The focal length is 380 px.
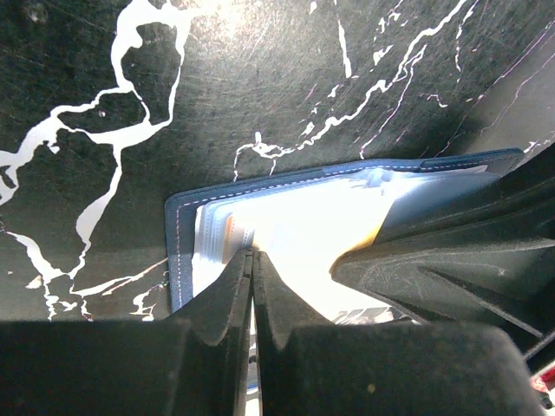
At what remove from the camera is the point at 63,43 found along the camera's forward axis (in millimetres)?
72

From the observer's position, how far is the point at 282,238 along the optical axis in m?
0.151

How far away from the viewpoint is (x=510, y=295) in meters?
0.152

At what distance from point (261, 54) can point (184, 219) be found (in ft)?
0.201

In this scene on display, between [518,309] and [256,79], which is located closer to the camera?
[256,79]

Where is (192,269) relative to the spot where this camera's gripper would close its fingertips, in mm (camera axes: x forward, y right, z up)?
(2, -23, -6)

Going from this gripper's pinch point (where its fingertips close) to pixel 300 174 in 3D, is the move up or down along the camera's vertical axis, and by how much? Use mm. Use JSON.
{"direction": "up", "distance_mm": 31}

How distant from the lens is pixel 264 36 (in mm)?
90

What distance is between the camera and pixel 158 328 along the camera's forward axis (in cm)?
3.2

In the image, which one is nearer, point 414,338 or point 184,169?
point 414,338

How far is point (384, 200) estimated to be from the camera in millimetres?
156

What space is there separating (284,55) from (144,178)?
0.052 m

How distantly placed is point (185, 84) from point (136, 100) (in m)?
0.012

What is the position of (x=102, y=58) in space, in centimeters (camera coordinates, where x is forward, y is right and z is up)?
(7.7, -3.7, 3.2)

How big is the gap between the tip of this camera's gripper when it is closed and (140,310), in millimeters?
61

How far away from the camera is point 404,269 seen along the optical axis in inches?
6.21

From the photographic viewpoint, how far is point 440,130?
15.4 centimetres

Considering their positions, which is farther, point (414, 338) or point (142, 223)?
point (142, 223)

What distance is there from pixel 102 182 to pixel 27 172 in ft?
0.061

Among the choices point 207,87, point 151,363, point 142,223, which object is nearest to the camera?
point 151,363

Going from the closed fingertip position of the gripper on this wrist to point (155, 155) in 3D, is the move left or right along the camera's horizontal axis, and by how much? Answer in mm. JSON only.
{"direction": "left", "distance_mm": 23}

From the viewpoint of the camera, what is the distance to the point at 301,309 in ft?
0.284

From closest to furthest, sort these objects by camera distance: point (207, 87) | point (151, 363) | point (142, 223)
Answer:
1. point (151, 363)
2. point (207, 87)
3. point (142, 223)

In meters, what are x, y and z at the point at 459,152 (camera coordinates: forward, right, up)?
(0.176, 0.083, 0.025)

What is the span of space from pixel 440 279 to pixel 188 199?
0.105 meters

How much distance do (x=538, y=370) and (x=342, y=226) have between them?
0.090 metres

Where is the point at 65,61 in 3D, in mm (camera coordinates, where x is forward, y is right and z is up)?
(75, -44, 30)
